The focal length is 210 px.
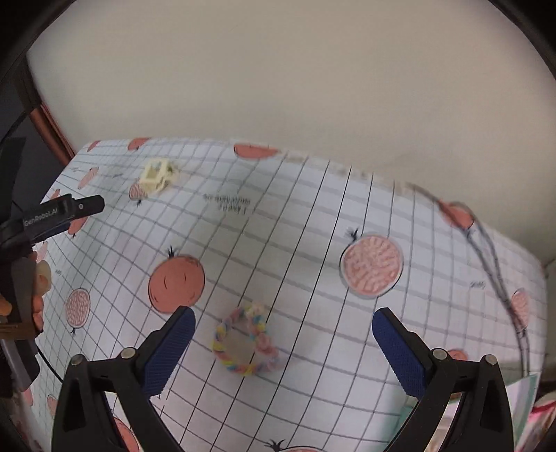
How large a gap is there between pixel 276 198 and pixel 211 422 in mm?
240

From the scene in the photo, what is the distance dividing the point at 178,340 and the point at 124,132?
0.599 meters

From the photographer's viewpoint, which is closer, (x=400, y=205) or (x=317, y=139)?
(x=400, y=205)

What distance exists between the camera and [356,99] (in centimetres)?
20.9

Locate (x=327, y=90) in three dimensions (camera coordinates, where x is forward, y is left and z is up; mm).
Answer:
(214, -58, 195)

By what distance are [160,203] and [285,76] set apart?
0.778 feet

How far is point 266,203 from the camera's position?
23.5cm

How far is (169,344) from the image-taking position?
7.4cm

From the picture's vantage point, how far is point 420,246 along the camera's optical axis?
19.8 cm

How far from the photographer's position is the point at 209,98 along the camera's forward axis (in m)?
0.275

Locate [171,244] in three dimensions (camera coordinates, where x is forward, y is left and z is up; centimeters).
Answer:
(21.9, 12.4, 0.1)

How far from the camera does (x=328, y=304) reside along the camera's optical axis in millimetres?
179

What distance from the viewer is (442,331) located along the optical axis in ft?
0.504

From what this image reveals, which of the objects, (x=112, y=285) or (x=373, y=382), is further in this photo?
(x=112, y=285)

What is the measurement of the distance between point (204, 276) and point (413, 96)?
310mm

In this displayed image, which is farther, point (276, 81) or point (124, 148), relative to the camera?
point (124, 148)

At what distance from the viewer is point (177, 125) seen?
13.39 inches

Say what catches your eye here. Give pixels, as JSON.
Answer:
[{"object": "pastel braided hair tie", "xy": [245, 342]}]
